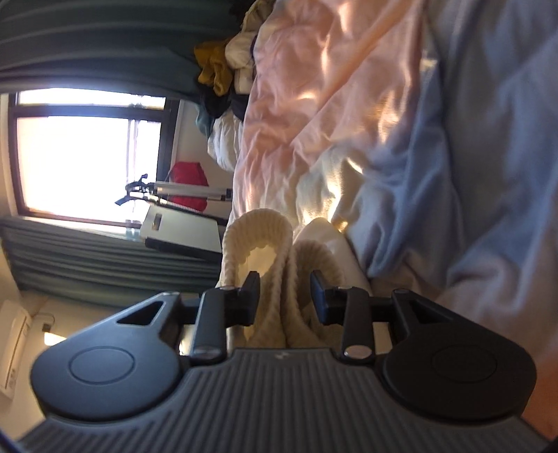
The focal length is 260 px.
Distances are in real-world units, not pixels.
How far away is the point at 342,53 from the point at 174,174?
4.568 feet

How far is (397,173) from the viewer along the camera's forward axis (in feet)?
0.544

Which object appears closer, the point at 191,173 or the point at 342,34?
the point at 342,34

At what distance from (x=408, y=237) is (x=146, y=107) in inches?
66.88

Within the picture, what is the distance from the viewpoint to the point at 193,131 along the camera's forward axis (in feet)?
4.556

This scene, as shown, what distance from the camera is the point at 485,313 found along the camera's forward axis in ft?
0.299

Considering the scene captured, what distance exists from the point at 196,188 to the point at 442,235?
4.267ft

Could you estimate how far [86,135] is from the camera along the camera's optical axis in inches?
52.33

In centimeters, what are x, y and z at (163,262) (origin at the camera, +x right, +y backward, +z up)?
(-89.7, -177.0, -32.4)

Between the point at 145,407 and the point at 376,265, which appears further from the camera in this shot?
the point at 376,265

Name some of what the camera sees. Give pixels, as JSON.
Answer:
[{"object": "bunched ribbed waistband", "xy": [279, 279]}]

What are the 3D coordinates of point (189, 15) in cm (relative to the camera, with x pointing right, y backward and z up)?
(-49.1, -96.4, 105.6)

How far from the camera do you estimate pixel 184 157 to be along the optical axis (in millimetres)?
1460

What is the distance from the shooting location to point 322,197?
0.257 metres

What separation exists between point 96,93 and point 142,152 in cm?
54.7

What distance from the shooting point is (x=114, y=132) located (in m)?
1.393

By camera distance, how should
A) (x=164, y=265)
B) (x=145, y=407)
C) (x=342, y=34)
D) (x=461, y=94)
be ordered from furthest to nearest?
(x=164, y=265)
(x=342, y=34)
(x=461, y=94)
(x=145, y=407)

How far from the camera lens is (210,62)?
89.0 cm
